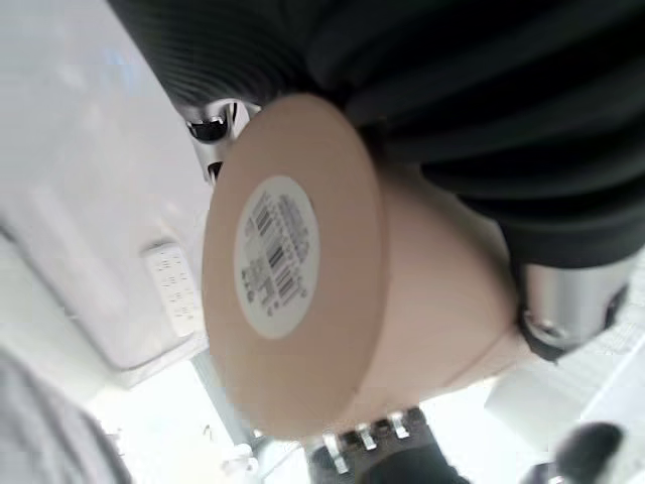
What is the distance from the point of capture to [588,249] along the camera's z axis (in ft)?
0.216

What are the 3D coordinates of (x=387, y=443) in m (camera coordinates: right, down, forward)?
(0.034, 0.104, 0.179)

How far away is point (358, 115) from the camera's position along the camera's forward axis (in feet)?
0.201

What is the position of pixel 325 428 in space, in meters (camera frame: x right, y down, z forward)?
(-0.001, 0.039, 0.072)

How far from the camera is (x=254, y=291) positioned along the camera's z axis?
0.091 meters

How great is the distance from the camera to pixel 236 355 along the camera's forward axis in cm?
9.6

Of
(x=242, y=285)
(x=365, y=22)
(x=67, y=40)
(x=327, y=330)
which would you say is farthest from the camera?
(x=67, y=40)

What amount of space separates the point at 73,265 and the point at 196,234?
205mm

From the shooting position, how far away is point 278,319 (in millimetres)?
83

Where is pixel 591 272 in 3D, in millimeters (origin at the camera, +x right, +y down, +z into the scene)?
(58, 3, 70)

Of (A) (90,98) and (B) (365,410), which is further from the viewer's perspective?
(A) (90,98)

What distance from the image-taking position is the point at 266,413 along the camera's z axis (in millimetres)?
83

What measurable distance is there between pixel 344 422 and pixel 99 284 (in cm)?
64.5

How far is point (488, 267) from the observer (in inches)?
3.11

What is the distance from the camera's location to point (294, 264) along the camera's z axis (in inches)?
3.10

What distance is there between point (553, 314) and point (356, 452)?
14.1 cm

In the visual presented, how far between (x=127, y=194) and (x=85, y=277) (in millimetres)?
164

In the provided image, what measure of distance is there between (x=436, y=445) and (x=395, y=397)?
0.131 meters

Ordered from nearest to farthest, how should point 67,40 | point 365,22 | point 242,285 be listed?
point 365,22 → point 242,285 → point 67,40

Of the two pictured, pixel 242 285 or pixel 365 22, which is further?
pixel 242 285

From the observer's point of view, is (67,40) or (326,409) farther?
(67,40)

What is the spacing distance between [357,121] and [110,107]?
56.8cm

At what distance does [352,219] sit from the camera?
0.066 metres
